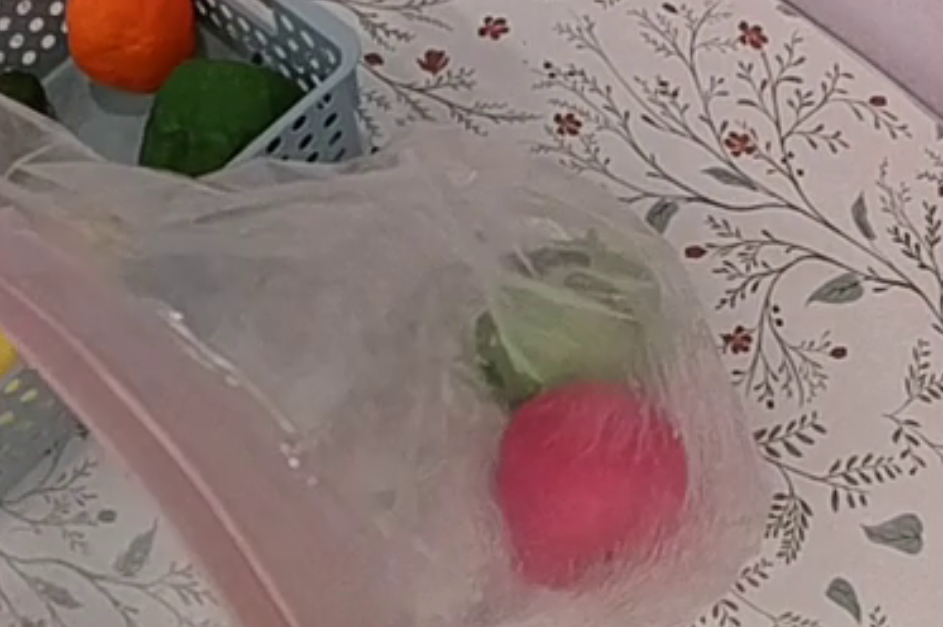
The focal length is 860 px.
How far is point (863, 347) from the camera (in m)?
0.358
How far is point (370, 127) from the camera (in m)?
0.439
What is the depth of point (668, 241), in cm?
39.1
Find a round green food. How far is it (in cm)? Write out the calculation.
Position in the image: (218, 104)
Edge pixels: (146, 166), (260, 65)
Span in pixels = √((260 - 146)² + (166 - 65)²) = 152 px
Actual span ≈ 6.9 cm
Depth = focal length · actual span / span in pixels = 860 · 6.9 / 152 = 39.0 cm
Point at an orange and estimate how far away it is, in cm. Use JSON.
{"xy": [127, 16], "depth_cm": 41.0}
